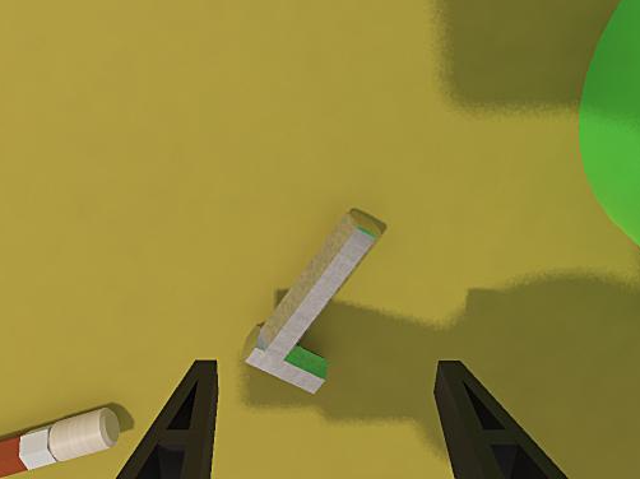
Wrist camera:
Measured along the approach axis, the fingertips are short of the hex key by 2 centimetres.
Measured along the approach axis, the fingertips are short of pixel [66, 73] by 3 centimetres.
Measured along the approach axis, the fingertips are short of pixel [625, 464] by 3 centimetres.
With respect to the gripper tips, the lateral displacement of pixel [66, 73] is 5 centimetres to the left.
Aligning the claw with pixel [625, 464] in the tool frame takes 8 centimetres to the right and 6 centimetres down.
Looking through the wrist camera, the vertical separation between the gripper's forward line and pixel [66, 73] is 5 centimetres up.
